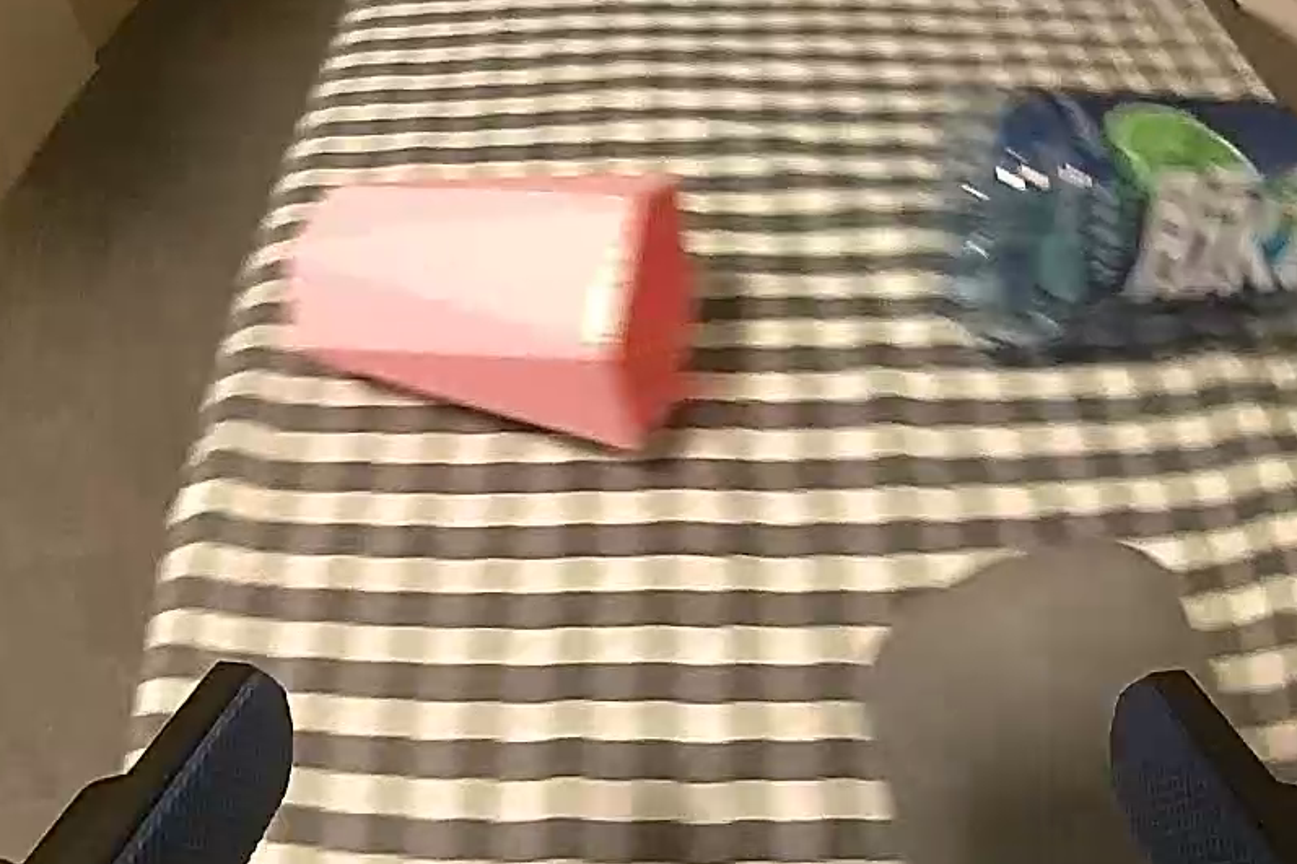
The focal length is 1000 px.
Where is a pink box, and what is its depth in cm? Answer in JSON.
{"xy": [495, 300], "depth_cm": 22.5}
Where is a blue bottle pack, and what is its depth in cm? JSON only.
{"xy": [1146, 240], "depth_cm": 23.9}
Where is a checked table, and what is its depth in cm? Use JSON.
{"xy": [573, 744], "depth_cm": 21.4}
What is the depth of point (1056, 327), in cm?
26.3
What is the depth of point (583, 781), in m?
0.208
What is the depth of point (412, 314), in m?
0.234
